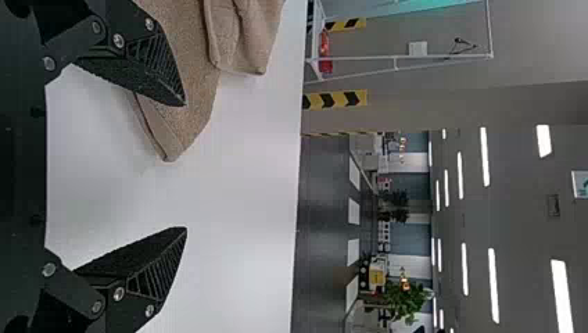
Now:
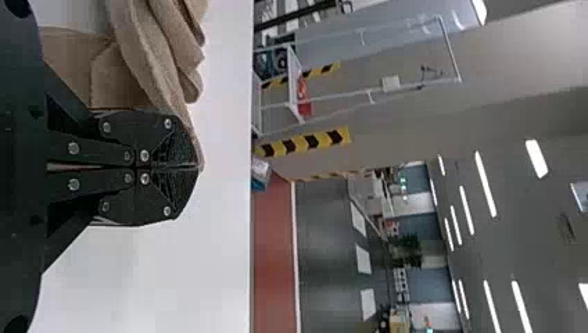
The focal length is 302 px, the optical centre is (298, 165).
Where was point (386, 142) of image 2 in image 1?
[401, 110]
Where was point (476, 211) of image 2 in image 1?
[469, 178]
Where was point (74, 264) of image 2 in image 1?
[191, 281]
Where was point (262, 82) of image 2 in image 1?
hidden
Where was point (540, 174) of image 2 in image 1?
[542, 153]
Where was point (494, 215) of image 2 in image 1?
[486, 185]
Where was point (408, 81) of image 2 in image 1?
[436, 51]
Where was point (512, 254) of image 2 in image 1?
[495, 223]
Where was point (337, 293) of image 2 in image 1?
[328, 241]
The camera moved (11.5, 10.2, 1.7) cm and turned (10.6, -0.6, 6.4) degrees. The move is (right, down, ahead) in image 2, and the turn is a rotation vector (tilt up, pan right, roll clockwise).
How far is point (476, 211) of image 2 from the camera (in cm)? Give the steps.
Same point in image 1: (469, 178)
Lens distortion: small
Without the rotation = (469, 178) rotated by (-10.6, 0.6, -6.4) degrees = (480, 215)
Disparity in x = 480 - 476 = 4 px, too small to triangulate
Depth by eye ~ 686.6 cm
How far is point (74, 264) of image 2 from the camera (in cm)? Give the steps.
Same point in image 1: (191, 281)
Lens distortion: small
Without the rotation = (191, 281) rotated by (-10.6, 0.6, -6.4) degrees = (202, 363)
Disparity in x = 202 - 74 = 128 px
Pixels from centre = 202 - 298 = -96 px
Depth = (focal length * move right - pixels from centre * move ahead) / disparity = (302 * 11.5 - (-96) * 1.7) / 128 = (3473 - (-163.2)) / 128 = 3636.2 / 128 = 28.4 cm
